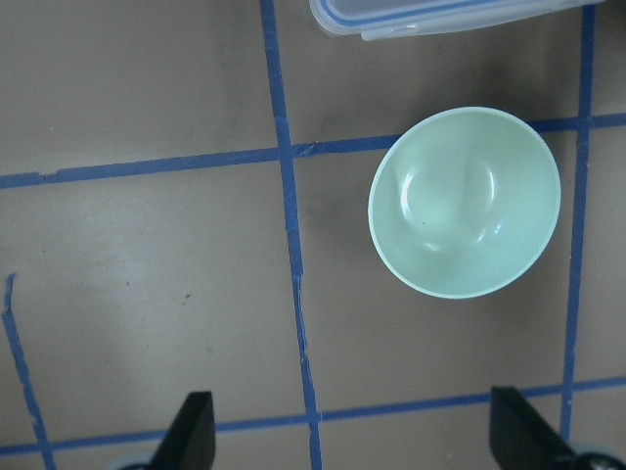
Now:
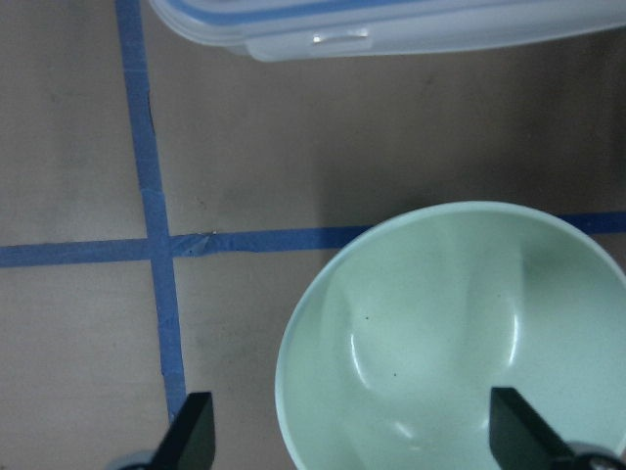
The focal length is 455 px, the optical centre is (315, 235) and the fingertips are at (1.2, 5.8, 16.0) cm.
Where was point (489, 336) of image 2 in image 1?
[478, 195]
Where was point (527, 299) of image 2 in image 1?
[498, 169]
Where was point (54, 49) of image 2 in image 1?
[224, 36]
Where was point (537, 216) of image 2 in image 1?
[499, 114]
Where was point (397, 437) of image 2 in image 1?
[428, 251]
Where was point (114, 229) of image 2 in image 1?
[259, 142]
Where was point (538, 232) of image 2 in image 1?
[501, 125]
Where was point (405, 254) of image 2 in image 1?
[429, 144]
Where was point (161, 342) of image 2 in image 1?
[286, 210]
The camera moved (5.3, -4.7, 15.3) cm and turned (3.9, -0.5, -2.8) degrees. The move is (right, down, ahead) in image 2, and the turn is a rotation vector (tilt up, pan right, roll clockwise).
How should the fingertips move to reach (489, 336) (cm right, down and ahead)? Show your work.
Match in image 1: (478, 195)
Lens distortion: small
Without the rotation = (478, 195) rotated by (-3.9, 0.5, 2.8) degrees = (483, 234)
Parallax in y = 234 - 336 = -102 px
Pixels from centre = 234 - 235 = -1 px
Depth = (focal length · move down - pixels from centre · move ahead) / parallax = (455 · (-4.7) - (-1) · 15.3) / (-102) = (-2138.5 - (-15.3)) / (-102) = -2123.2 / (-102) = 20.8 cm
Right of the camera = (x - centre x) · depth / focal length = (489 - 315) · 20.8 / 455 = 8.0 cm
Down from the camera = (y - centre y) · depth / focal length = (336 - 235) · 20.8 / 455 = 4.6 cm
From the fingertips = (right, down, depth) - fingertips = (8.0, 4.6, 20.8) - (1.2, 5.8, 16.0) = (6.8, -1.2, 4.8) cm
If I closed now, would that point be between the fingertips? no
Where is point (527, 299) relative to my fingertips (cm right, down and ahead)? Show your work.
Match in image 1: (498, 169)
Lens distortion: small
Without the rotation = (498, 169) rotated by (-3.9, 0.5, 2.8) degrees = (504, 209)
Parallax in y = 209 - 299 = -90 px
Pixels from centre = 209 - 235 = -26 px
Depth = (focal length · move down - pixels from centre · move ahead) / parallax = (455 · (-4.7) - (-26) · 15.3) / (-90) = (-2138.5 - (-397.8)) / (-90) = -1740.7 / (-90) = 19.3 cm
Right of the camera = (x - centre x) · depth / focal length = (527 - 315) · 19.3 / 455 = 9.0 cm
Down from the camera = (y - centre y) · depth / focal length = (299 - 235) · 19.3 / 455 = 2.7 cm
From the fingertips = (right, down, depth) - fingertips = (9.0, 2.7, 19.3) - (1.2, 5.8, 16.0) = (7.8, -3.1, 3.3) cm
If I closed now, would that point be between the fingertips? no
